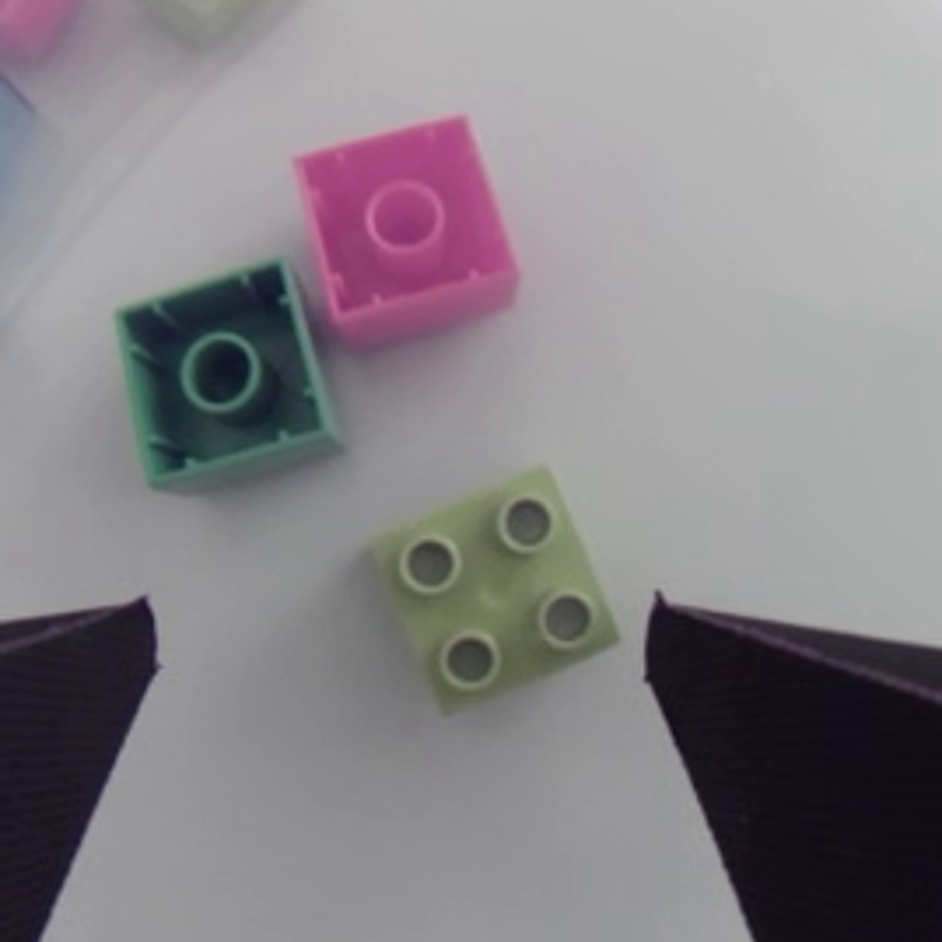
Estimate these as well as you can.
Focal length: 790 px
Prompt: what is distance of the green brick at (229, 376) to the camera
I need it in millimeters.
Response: 134 millimeters

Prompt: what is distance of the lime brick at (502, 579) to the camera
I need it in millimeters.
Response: 121 millimeters

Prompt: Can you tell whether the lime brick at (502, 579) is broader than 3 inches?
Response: no

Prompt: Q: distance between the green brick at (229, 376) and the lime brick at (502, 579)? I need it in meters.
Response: 0.057 meters

